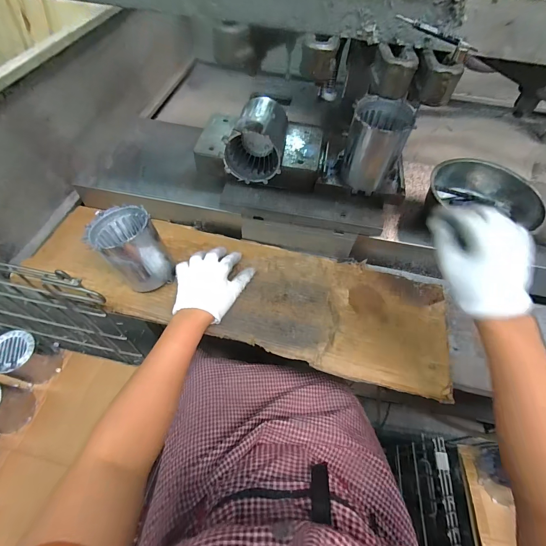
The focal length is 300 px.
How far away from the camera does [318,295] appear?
1.756ft

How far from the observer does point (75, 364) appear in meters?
0.732

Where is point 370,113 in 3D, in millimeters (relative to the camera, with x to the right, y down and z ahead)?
(156, -257, 487)

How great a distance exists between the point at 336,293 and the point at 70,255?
49.2 centimetres

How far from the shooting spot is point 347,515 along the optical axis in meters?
0.380

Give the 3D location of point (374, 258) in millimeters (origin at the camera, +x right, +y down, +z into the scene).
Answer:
(201, -29, 600)

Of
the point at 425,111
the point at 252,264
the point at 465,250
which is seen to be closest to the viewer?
the point at 465,250

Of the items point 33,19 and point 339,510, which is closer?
point 339,510

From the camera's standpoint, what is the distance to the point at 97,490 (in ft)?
0.973

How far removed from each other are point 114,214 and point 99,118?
0.347 metres

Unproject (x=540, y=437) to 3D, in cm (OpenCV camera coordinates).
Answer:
(25.6, 15.7, 29.0)

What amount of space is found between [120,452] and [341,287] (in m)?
0.398

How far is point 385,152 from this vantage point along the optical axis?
1.546 feet

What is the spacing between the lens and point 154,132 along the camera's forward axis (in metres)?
0.677

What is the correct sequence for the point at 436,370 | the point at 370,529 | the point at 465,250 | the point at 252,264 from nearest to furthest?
1. the point at 465,250
2. the point at 370,529
3. the point at 436,370
4. the point at 252,264

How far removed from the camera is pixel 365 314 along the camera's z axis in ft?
1.676

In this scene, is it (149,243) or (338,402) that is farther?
(338,402)

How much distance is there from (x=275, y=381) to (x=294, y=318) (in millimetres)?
232

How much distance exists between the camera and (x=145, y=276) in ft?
1.596

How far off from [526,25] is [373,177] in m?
0.277

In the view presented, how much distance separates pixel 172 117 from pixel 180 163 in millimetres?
457

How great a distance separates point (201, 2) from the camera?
259mm

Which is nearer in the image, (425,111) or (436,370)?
(436,370)
